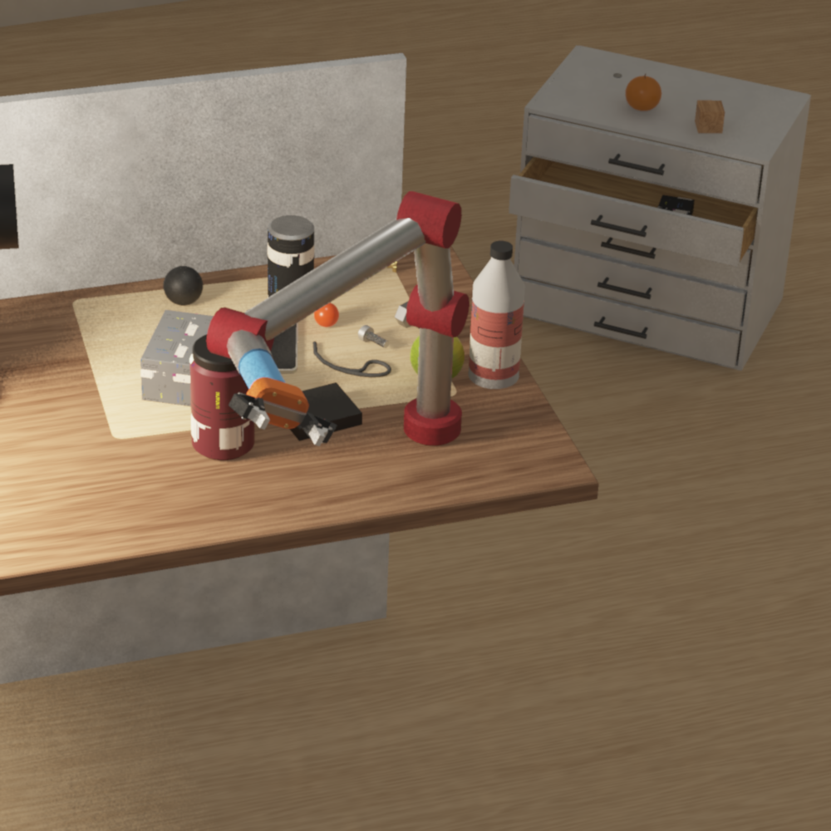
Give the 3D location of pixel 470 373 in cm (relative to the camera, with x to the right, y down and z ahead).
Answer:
(7.6, -5.8, 338.8)

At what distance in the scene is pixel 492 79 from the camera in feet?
20.359

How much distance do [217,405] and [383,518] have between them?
0.259 m

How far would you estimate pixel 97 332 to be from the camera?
3.457m

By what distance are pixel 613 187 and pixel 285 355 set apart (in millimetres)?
1880

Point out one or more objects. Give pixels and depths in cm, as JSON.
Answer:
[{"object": "bolt", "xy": [370, 335], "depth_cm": 344.9}, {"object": "bottle", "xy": [497, 321], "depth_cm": 331.4}]

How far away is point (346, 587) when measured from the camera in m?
4.375

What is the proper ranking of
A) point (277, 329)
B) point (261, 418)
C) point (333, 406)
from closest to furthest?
point (261, 418)
point (277, 329)
point (333, 406)

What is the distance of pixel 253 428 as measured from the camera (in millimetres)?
3218

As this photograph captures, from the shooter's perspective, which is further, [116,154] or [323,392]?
[116,154]

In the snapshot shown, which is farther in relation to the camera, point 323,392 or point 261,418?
point 323,392

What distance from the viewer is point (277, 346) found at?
3.430 meters

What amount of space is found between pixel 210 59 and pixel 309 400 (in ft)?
10.146

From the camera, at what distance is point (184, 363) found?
3.279 meters

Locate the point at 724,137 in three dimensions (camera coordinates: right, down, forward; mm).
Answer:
(618, -557, 4945)

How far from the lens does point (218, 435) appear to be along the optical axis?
10.457ft

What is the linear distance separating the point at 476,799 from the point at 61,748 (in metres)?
0.700

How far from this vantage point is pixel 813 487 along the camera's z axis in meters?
4.818
